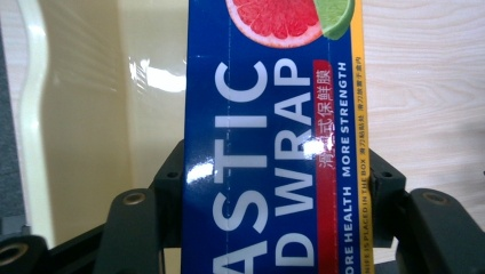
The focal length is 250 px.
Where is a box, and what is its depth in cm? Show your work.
Position in the image: (277, 199)
Endpoints: (185, 137), (366, 137)
Span in pixels = 366 − 185 = 181 px
Actual span ≈ 5.2 cm
Depth = focal length × actual span / span in pixels = 250 × 5.2 / 181 = 7.2 cm
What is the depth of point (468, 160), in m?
0.387
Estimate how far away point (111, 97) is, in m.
0.231
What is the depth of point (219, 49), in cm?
7.3
